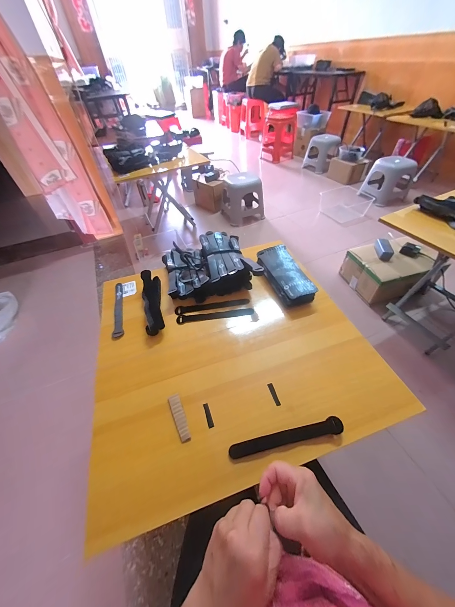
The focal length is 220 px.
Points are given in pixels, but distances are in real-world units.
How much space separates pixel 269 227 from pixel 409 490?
66.17 inches

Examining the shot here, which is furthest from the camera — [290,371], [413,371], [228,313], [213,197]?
[213,197]

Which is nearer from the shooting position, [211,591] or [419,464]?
[211,591]

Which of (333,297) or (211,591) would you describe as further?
(333,297)

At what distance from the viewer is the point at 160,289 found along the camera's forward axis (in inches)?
25.06

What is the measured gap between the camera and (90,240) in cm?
170.2

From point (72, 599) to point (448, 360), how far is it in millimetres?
1774

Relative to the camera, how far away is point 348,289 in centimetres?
128.1

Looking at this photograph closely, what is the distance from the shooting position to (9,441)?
0.842m

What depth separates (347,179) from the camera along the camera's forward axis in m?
2.179

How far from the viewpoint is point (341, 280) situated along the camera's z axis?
1327 millimetres

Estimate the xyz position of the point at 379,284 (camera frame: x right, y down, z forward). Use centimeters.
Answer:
(73.4, -9.1, 108.7)

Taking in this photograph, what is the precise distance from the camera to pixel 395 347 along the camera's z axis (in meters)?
0.978

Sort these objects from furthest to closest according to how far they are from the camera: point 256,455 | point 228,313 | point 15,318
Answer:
1. point 15,318
2. point 228,313
3. point 256,455

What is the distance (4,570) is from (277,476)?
3.613ft

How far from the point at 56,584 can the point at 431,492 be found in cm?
129.8

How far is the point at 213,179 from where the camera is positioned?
1854mm

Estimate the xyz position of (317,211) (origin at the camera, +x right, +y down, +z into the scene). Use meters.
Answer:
(0.769, -0.778, 1.914)

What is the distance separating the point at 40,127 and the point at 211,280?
1.410m

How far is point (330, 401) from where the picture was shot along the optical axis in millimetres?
429

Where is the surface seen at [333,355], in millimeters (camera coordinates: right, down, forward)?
(232, 113, 493)

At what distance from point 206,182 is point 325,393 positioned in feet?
6.150

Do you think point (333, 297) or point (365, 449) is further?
point (333, 297)
